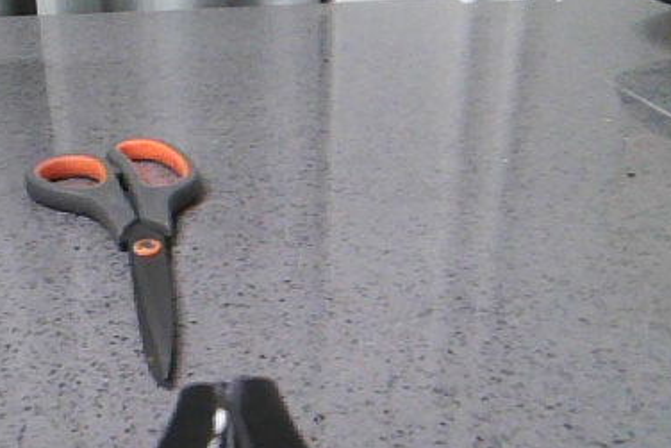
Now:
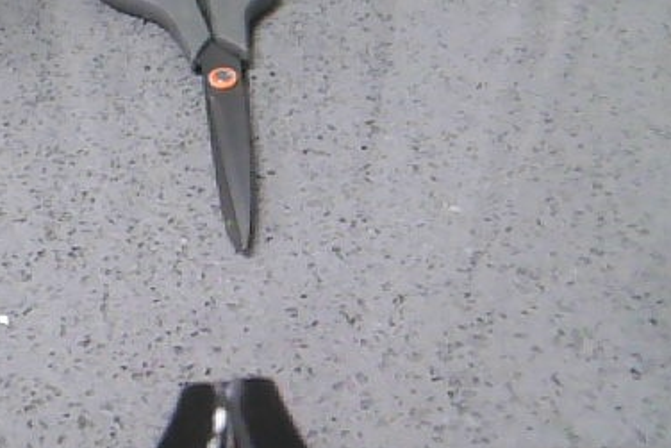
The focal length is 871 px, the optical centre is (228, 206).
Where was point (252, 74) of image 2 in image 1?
[176, 249]
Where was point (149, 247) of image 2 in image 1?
[70, 386]
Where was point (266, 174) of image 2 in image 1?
[189, 323]
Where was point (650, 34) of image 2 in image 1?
[536, 212]
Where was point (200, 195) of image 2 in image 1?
[124, 342]
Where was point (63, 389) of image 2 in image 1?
out of view
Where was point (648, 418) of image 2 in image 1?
out of view
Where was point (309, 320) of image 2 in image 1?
hidden
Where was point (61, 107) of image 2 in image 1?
out of view
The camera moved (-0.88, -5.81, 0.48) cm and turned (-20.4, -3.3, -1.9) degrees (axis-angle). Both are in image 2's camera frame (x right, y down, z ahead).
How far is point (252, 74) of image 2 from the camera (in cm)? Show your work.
In image 1: (176, 249)
Lens distortion: small
With the camera's turn undone = (176, 249) rotated by (20.4, 3.3, 1.9) degrees = (229, -71)
Shift in y = -71 - 74 = -145 px
Pixels from centre = -71 - 206 = -277 px
Depth = (focal length · move down - pixels from centre · move ahead) / shift = (871 · (-5.81) - (-277) · 0.48) / (-145) = (-5060.51 - (-132.96)) / (-145) = -4927.55 / (-145) = 34.0 cm
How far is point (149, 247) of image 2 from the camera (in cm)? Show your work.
In image 1: (70, 386)
Lens distortion: small
With the camera's turn undone = (70, 386) rotated by (20.4, 3.3, 1.9) degrees = (122, 68)
Shift in y = 68 - 247 = -179 px
Pixels from centre = 68 - 206 = -138 px
Depth = (focal length · move down - pixels from centre · move ahead) / shift = (871 · (-5.81) - (-138) · 0.48) / (-179) = (-5060.51 - (-66.24)) / (-179) = -4994.27 / (-179) = 27.9 cm
